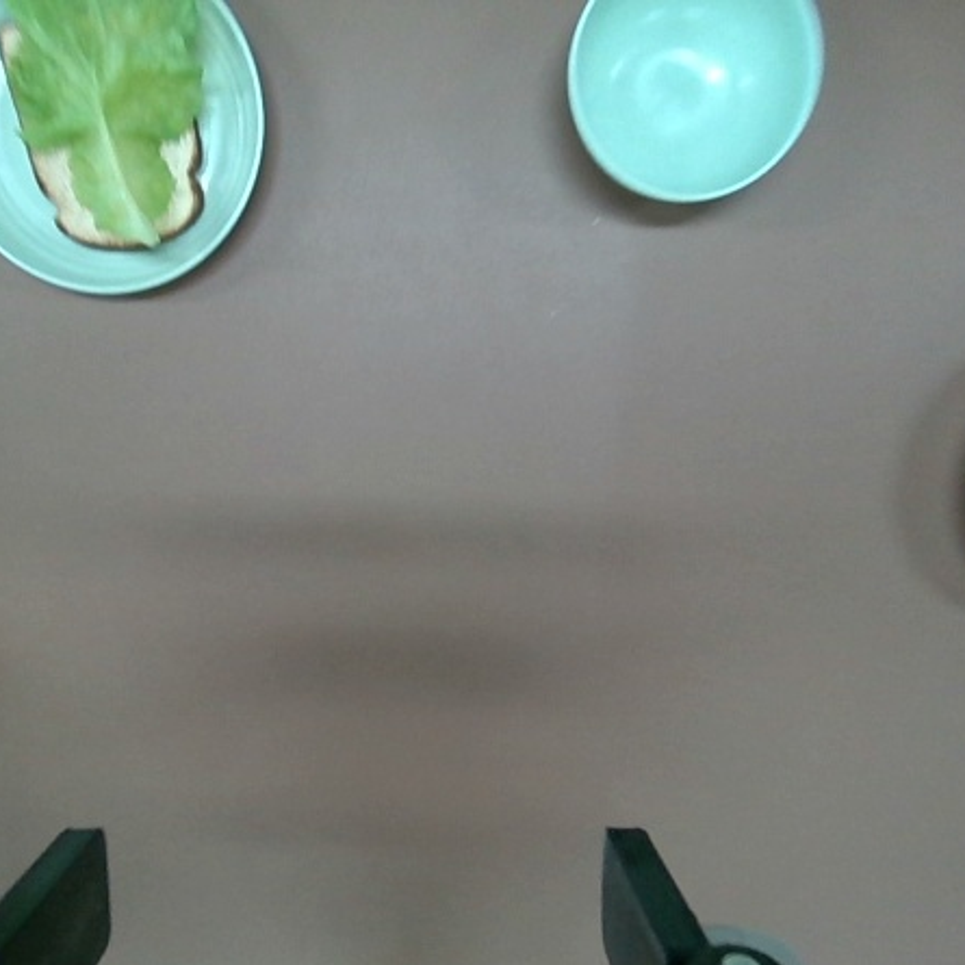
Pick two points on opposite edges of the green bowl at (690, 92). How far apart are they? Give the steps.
True span ≈ 13.6 cm
Edge pixels: (569, 100), (814, 100)
Span in the image = 814 - 569 = 245 px
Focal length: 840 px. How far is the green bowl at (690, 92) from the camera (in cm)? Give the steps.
Distance from the camera = focal length × true span / span in the image = 840 × 13.6 / 245 = 46.6 cm
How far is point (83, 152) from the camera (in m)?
0.486
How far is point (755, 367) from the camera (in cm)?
53.1
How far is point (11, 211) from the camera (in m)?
0.518
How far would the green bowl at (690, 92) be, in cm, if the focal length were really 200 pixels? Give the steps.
Distance from the camera = focal length × true span / span in the image = 200 × 13.6 / 245 = 11.1 cm
